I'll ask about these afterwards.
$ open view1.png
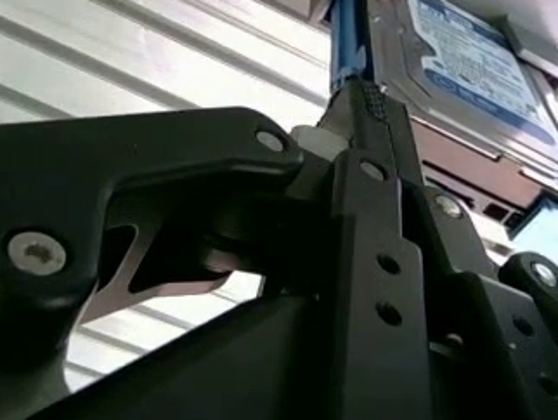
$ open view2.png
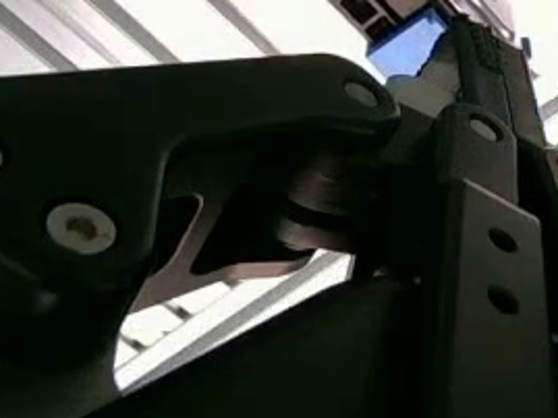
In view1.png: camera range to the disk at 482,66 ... 275 millimeters
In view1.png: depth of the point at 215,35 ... 362 millimeters
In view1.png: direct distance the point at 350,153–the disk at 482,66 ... 178 millimeters
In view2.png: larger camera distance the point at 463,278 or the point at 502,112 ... the point at 502,112
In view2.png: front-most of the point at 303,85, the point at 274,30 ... the point at 303,85
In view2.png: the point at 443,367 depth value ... 72 millimeters
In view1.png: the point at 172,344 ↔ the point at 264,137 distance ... 47 millimeters
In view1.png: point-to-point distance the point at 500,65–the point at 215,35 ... 151 millimeters
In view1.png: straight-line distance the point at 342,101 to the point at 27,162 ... 83 millimeters
